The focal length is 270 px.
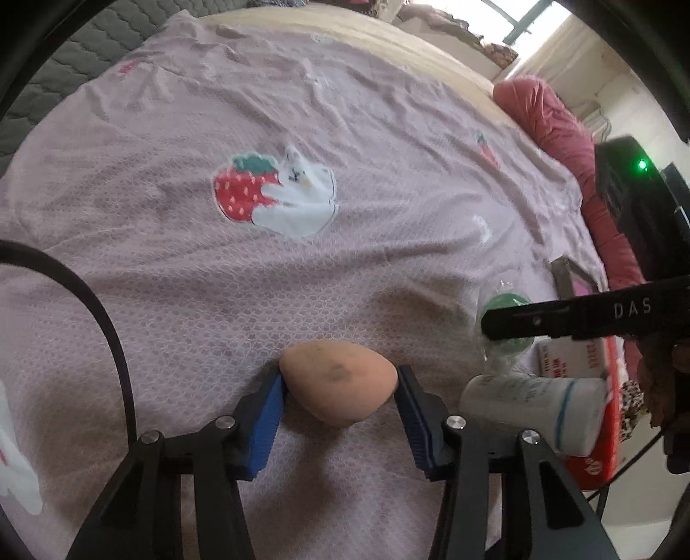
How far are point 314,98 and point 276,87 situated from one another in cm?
4.6

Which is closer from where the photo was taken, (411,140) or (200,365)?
(200,365)

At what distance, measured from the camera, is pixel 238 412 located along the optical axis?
8.1 cm

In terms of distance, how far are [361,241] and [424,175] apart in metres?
0.142

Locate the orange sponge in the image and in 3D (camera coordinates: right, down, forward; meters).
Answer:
(339,381), at (-0.001, 0.031, 0.098)

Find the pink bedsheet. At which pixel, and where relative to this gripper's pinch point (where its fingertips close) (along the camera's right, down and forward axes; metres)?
[345, 129], offset (0.004, -0.210, 0.100)

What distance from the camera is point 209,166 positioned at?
0.154m

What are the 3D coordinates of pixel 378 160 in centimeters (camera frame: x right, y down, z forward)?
(3.6, -13.6, 22.9)

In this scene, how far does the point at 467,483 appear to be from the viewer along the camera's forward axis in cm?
4.7

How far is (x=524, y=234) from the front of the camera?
0.973ft

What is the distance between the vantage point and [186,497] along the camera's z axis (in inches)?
3.37

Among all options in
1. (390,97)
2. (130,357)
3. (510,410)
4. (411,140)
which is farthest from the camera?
(390,97)

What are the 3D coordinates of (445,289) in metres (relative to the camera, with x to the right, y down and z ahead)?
(0.079, -0.009, 0.191)

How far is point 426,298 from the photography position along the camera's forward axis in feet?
0.588

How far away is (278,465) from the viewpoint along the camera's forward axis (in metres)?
0.112

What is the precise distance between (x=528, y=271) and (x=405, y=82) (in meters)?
0.363

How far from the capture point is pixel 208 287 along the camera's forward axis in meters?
0.123

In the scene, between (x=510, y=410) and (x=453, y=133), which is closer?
(x=510, y=410)

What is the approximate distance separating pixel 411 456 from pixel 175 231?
19.9 cm
